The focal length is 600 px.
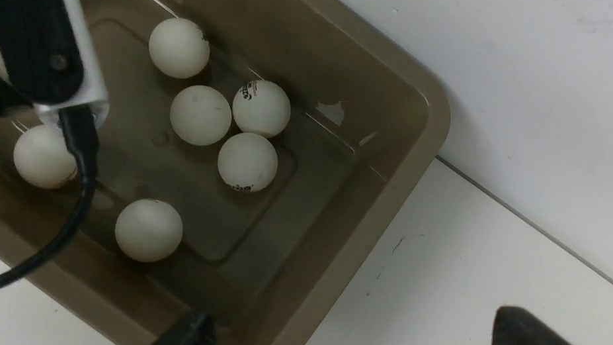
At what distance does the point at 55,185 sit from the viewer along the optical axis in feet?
1.305

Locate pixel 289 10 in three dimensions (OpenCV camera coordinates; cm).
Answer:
(-1.0, -10.3, 38.8)

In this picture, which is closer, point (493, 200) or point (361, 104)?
point (361, 104)

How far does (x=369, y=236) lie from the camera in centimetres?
33.8

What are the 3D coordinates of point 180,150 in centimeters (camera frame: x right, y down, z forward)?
(-8.9, -1.5, 43.0)

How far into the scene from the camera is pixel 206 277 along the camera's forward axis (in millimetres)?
408

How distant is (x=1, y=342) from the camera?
377 millimetres

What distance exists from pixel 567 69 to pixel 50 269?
28.3 centimetres

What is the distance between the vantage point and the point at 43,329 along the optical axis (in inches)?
15.07

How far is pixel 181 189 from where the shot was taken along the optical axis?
1.386 feet

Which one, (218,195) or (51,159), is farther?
(218,195)

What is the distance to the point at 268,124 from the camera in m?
0.414

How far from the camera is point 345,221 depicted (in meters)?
0.372

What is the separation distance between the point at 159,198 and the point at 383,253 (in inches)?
6.41

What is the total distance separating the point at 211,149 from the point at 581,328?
0.994 feet

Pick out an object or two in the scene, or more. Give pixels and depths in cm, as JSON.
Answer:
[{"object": "bin", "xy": [362, 212], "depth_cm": 35.3}]

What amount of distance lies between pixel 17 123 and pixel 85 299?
17.2 cm

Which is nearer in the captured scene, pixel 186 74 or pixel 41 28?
pixel 41 28
